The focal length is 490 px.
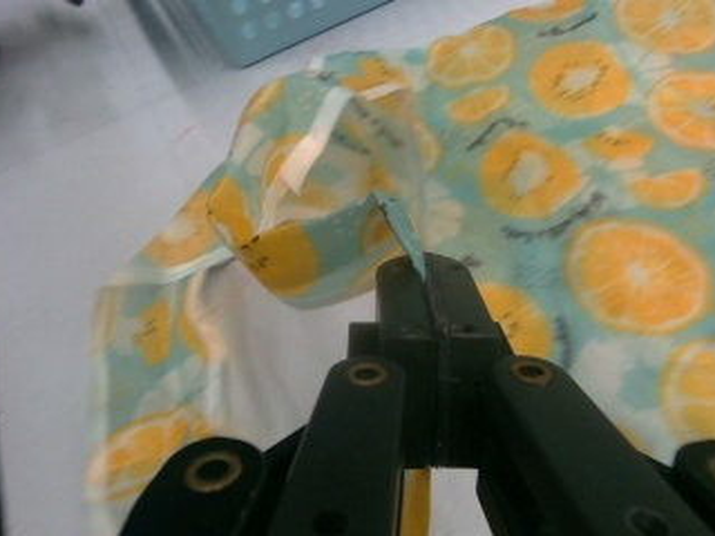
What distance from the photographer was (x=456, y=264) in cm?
11.7

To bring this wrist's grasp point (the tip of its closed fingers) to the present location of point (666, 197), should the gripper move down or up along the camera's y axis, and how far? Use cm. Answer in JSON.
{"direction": "up", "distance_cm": 3.6}

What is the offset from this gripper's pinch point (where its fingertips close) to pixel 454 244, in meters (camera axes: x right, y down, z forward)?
(0.028, -0.016, 0.090)

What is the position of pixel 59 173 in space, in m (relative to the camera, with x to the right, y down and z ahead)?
(-0.164, -0.052, 0.271)

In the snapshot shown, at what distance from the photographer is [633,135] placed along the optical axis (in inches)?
8.56

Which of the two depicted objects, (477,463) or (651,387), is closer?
(477,463)

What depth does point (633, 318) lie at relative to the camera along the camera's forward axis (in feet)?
0.572

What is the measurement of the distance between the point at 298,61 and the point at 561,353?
0.223 meters

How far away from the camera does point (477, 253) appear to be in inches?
7.82

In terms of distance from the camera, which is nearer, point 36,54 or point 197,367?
point 197,367

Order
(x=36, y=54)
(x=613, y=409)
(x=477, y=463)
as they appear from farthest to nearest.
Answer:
(x=36, y=54)
(x=613, y=409)
(x=477, y=463)

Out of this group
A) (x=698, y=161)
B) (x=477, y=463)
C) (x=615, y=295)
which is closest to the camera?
(x=477, y=463)

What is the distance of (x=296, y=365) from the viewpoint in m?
0.189

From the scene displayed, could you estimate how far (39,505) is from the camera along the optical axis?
179 mm

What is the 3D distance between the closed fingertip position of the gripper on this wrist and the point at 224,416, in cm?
10.4

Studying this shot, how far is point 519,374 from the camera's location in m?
0.072

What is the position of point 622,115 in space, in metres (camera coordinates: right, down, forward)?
(0.125, -0.072, 0.224)

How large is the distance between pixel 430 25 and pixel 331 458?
29.2cm

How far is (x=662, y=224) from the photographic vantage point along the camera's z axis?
0.631 ft

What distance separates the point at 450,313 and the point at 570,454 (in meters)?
0.035

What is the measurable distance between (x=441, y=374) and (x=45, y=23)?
41.6cm

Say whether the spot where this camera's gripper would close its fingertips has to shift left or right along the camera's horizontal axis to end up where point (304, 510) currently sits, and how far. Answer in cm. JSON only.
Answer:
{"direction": "left", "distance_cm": 1.8}

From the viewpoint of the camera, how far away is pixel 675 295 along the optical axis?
0.176 m

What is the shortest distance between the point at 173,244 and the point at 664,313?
0.207 m

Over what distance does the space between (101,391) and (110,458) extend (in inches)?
1.17

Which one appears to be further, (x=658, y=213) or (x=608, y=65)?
(x=608, y=65)

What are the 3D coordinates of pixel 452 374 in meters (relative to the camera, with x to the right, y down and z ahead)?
(0.016, 0.017, 0.079)
